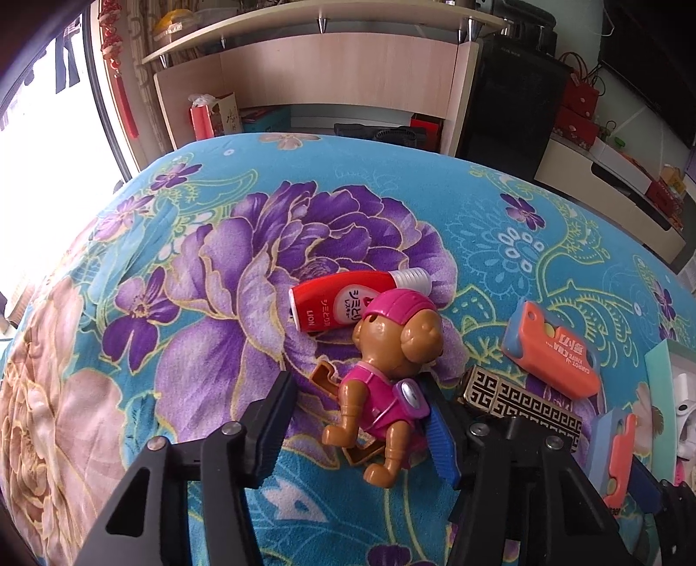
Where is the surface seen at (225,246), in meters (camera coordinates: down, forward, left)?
(-0.042, 0.166, 0.088)

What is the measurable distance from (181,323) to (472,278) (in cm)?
17.9

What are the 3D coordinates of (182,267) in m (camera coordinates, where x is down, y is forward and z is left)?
(-0.027, 0.155, 0.117)

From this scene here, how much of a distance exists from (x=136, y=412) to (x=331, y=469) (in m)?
0.109

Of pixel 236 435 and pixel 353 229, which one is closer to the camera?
pixel 236 435

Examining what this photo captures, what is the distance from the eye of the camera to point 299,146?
25.2 centimetres

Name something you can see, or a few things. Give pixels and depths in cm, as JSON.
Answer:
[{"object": "red tube", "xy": [348, 298], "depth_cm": 12.5}, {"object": "flowered blanket", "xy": [174, 270], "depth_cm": 15.3}, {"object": "toy dog", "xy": [387, 379], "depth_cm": 10.3}, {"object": "black-and-gold patterned bar", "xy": [527, 403], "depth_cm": 10.3}]

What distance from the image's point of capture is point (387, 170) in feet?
0.729

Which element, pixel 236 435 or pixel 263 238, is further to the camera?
pixel 263 238

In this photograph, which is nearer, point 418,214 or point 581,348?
point 581,348

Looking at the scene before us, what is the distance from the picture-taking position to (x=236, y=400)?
0.112 meters

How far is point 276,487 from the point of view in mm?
91

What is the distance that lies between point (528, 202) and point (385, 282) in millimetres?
189

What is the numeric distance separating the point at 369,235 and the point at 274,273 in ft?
0.220

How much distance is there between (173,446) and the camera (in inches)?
2.59

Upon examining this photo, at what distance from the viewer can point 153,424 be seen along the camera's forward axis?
0.099 meters

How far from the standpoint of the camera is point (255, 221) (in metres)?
0.180

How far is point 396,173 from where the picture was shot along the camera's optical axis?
21.8cm
